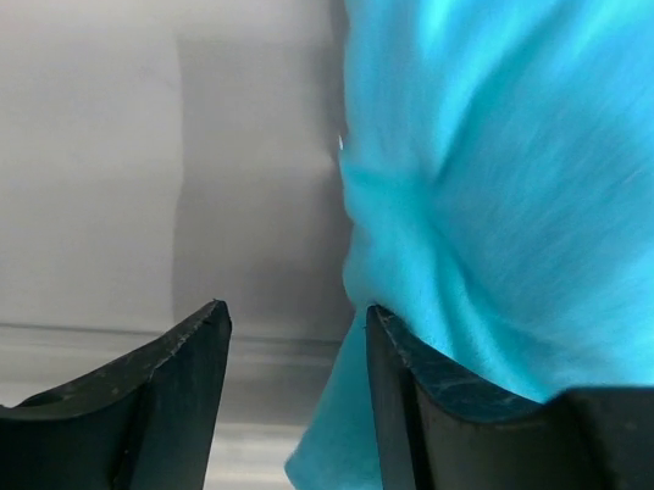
How far apart are the spot at pixel [347, 401] and the spot at pixel [100, 354] in real space, point to point in metres?
Answer:
Somewhere around 0.099 m.
Out of the spot at pixel [347, 401] and the spot at pixel [253, 163], which is closer in?
Answer:
Going with the spot at pixel [347, 401].
Check whether the spot at pixel [100, 354] lies at a greater depth than the spot at pixel [474, 31].
Answer:
yes
how far is it the spot at pixel [253, 39] to the spot at pixel [253, 163]
[metres]
Answer:
About 0.040 m, straight-line.
From the camera, how far is the spot at pixel [253, 39] in metres?
Answer:
About 0.156 m.
how far the spot at pixel [231, 60] from the spot at pixel [474, 31]
[metres]
Answer:
Estimated: 0.076 m.
